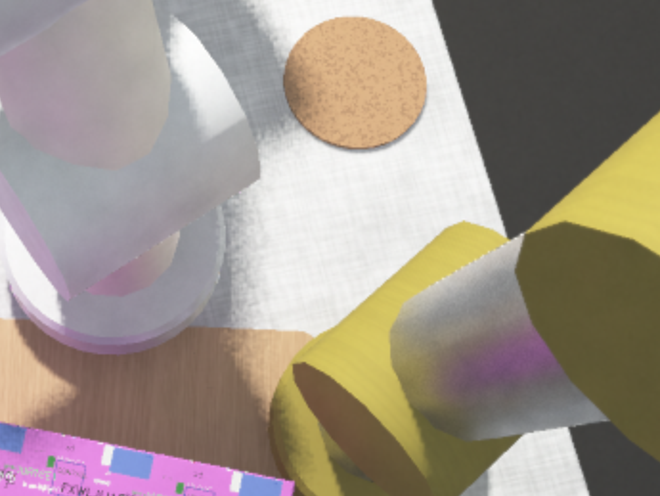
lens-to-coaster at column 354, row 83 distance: 34 inches
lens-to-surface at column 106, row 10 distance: 20 inches
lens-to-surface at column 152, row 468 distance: 22 inches
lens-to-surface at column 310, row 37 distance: 34 inches
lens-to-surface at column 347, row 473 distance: 29 inches
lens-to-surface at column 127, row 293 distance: 30 inches
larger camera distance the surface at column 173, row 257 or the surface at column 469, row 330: the surface at column 173, row 257
